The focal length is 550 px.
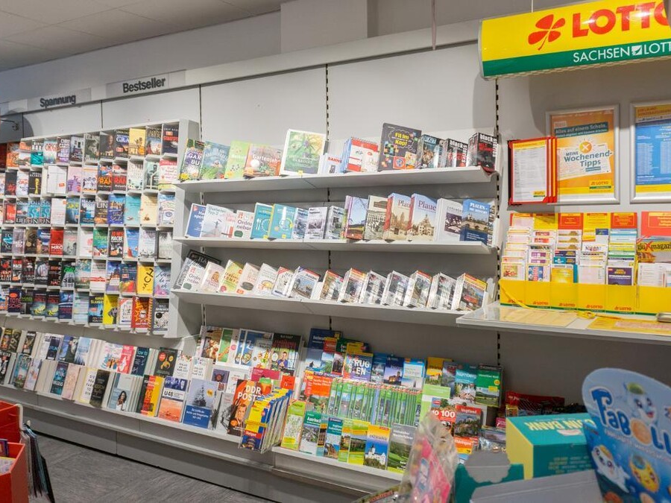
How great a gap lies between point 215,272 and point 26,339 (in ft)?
8.06

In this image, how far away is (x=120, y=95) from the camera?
5006 mm

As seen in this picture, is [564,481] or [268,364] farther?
[268,364]

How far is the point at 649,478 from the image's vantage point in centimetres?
95

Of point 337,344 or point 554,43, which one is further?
point 337,344

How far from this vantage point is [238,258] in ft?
14.5

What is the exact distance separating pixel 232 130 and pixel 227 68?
0.47 meters

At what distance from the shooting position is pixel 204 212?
429 centimetres

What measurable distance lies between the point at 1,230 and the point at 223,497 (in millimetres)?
3747

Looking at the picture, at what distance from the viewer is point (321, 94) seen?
398 centimetres

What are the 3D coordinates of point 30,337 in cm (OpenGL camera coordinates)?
(-296, -83, -541)

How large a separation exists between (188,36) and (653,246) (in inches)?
156

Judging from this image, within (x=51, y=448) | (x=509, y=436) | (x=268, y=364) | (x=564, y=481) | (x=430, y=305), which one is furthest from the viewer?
(x=51, y=448)

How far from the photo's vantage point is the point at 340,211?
3.72m

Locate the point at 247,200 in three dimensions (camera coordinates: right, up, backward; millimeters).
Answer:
(-691, 397, -4335)

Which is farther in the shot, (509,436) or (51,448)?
(51,448)

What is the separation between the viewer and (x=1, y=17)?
178 inches

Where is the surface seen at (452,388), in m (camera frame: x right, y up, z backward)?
(0.71, -0.84, -3.36)

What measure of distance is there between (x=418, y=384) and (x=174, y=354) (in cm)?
203

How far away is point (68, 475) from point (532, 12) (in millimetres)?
4509

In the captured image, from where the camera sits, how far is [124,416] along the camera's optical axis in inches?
177

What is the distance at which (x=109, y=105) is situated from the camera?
5184 millimetres

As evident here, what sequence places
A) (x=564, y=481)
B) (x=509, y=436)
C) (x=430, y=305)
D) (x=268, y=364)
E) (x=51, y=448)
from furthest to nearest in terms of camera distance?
(x=51, y=448)
(x=268, y=364)
(x=430, y=305)
(x=509, y=436)
(x=564, y=481)
